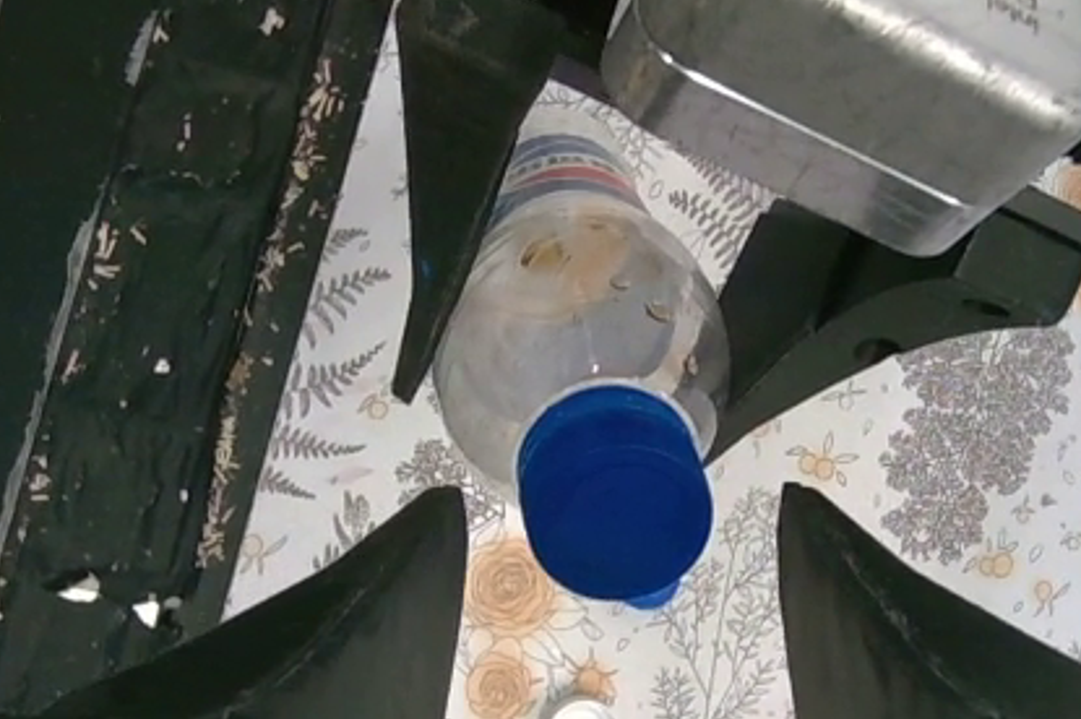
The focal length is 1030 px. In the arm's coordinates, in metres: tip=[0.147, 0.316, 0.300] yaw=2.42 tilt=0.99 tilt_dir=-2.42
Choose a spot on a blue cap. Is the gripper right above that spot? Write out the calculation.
Blue cap: pixel (616, 493)
Spot straight below the gripper: (611, 506)
Gap right in the image ≈ 0.001 m
Gap up in the image ≈ 0.002 m
Image right, in the arm's axes = (cos(yaw), sin(yaw)) = (cos(2.42), sin(2.42)) = (-0.751, 0.661)
Image up, in the arm's axes = (-sin(yaw), cos(yaw)) = (-0.661, -0.751)
Move = gap right × image right + gap up × image up = 0.001 × (-0.751, 0.661) + 0.002 × (-0.661, -0.751) = (-0.002, -0.001) m
Goal = tip + move = (0.147, 0.316) + (-0.002, -0.001) = (0.145, 0.315) m
Length of the move = √((-0.002)² + (-0.001)²) = 0.002 m
Lined up (within 0.02 m)? 0.002 < 0.02, so yes
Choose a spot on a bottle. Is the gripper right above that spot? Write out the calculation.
Bottle: pixel (582, 366)
Spot straight below the gripper: (611, 506)
Gap right in the image ≈ -0.001 m
Gap up in the image ≈ 0.024 m
Image right, in the arm's axes = (cos(yaw), sin(yaw)) = (cos(2.42), sin(2.42)) = (-0.751, 0.661)
Image up, in the arm's axes = (-sin(yaw), cos(yaw)) = (-0.661, -0.751)
Move = gap right × image right + gap up × image up = -0.001 × (-0.751, 0.661) + 0.024 × (-0.661, -0.751) = (-0.015, -0.019) m
Goal = tip + move = (0.147, 0.316) + (-0.015, -0.019) = (0.132, 0.297) m
Length of the move = √((-0.015)² + (-0.019)²) = 0.024 m
Lined up (within 0.02 m)? 0.024 ≥ 0.02, so no
